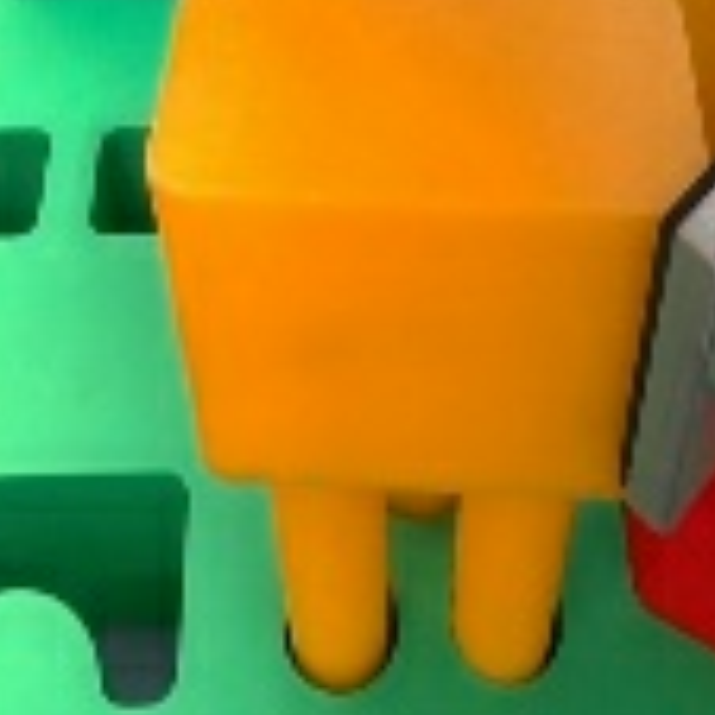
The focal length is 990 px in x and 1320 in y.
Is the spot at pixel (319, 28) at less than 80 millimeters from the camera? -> no
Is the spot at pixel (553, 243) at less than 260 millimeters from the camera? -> yes
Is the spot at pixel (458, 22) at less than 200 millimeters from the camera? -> yes
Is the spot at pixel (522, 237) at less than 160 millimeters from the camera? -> yes
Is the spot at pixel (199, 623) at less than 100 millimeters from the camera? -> no
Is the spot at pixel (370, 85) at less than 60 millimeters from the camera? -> no
